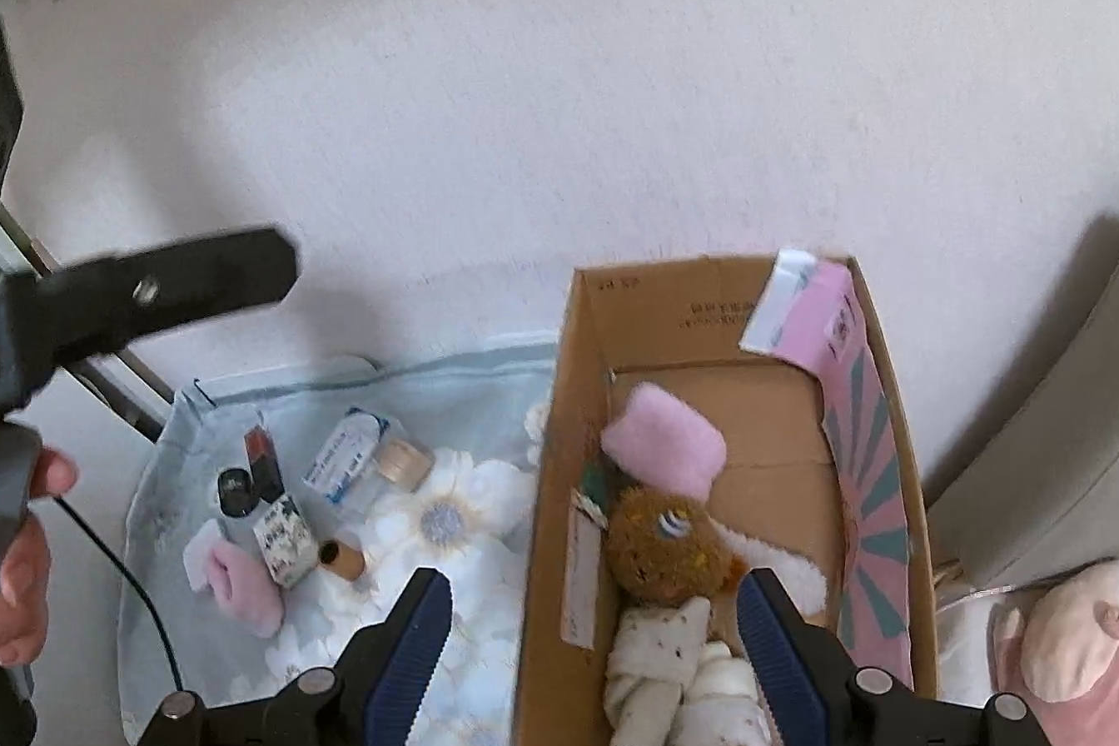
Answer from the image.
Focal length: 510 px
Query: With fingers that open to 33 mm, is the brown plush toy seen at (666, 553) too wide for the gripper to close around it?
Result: yes
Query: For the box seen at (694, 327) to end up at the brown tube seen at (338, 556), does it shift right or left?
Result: left
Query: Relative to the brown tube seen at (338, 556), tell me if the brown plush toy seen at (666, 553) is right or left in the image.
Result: right
